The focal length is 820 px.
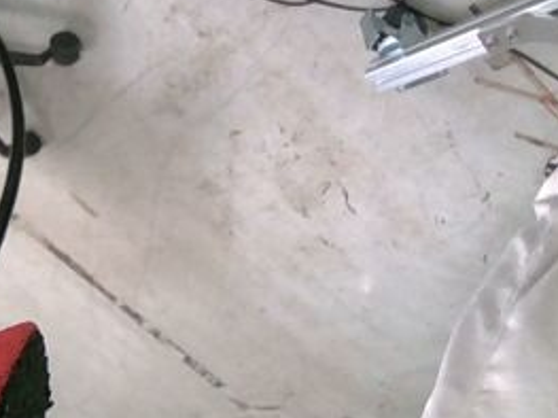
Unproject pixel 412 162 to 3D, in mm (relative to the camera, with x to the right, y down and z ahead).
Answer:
(253, -90, 1566)

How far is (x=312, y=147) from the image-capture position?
165.4 centimetres

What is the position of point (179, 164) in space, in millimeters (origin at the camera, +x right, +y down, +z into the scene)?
(-232, -105, 1892)

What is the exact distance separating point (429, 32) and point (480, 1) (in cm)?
9.1

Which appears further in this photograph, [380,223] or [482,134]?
[380,223]

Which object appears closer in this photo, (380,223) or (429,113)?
(429,113)

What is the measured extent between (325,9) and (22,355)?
1.342 meters

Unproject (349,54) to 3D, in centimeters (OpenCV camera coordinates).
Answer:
(12.2, -27.3, 143.0)

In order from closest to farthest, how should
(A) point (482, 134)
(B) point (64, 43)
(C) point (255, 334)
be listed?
(A) point (482, 134) < (B) point (64, 43) < (C) point (255, 334)

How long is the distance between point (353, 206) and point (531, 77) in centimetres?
53.4

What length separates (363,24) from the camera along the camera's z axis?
4.244ft

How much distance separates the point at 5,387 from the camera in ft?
0.281

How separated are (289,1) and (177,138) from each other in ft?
1.730

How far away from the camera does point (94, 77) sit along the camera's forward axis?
1789 millimetres

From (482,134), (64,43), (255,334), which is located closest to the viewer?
(482,134)

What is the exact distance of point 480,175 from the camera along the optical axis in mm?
1519

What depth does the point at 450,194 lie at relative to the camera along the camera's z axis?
5.217 feet

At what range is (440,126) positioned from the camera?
1.467m

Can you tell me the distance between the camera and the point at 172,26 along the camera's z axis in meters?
1.563

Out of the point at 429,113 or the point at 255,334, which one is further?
the point at 255,334

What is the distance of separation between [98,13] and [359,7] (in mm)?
576

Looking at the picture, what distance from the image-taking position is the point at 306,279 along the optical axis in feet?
6.634

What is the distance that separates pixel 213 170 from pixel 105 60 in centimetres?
34.5
